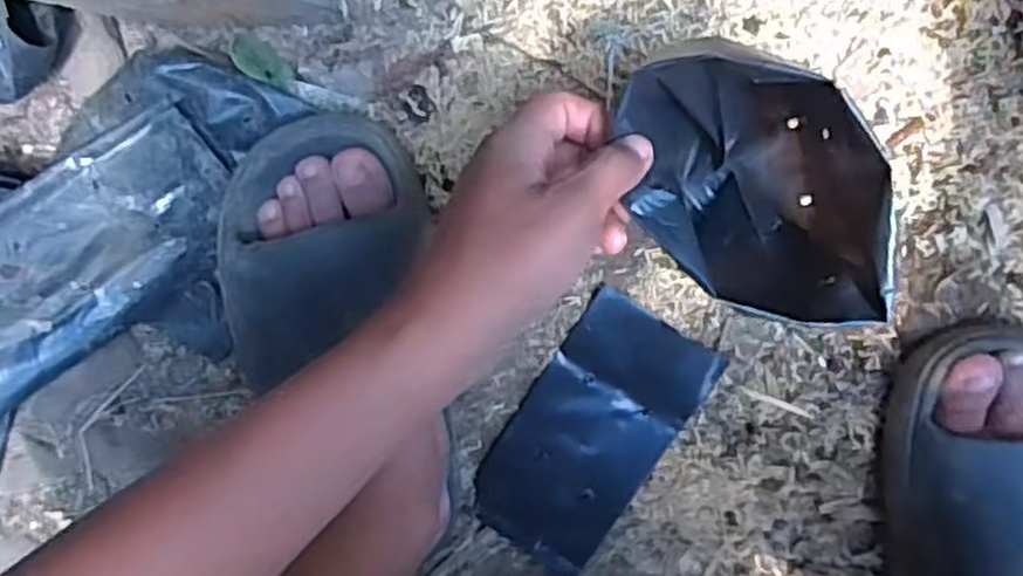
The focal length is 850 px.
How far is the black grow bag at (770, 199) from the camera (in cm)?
39.4
